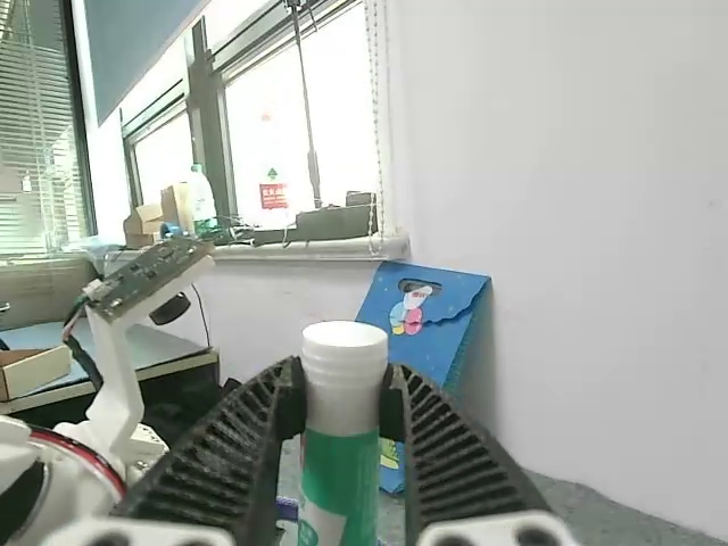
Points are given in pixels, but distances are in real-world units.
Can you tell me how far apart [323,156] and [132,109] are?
5.851ft

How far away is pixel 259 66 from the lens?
1.33 meters

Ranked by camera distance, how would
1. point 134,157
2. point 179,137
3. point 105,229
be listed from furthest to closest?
point 105,229, point 134,157, point 179,137

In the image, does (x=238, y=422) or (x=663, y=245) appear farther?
(x=663, y=245)

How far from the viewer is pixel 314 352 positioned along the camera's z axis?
0.12 meters

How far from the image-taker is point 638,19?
1.520ft

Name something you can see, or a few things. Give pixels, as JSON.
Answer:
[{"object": "bright window", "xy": [297, 149]}]

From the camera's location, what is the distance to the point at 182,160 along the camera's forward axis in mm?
2028

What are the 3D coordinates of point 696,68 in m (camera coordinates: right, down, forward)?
(0.268, -0.171, 0.427)

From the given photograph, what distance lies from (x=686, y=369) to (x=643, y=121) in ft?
0.73

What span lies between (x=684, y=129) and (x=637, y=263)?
0.12m

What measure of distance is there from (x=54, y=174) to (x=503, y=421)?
292.0 cm

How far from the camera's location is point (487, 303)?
2.017ft

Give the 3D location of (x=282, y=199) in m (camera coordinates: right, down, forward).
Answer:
(-0.224, -0.181, 1.246)

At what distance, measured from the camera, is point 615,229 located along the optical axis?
0.49m

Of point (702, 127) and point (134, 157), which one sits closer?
point (702, 127)

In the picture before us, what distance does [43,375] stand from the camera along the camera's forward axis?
1358mm

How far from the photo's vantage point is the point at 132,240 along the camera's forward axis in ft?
7.34
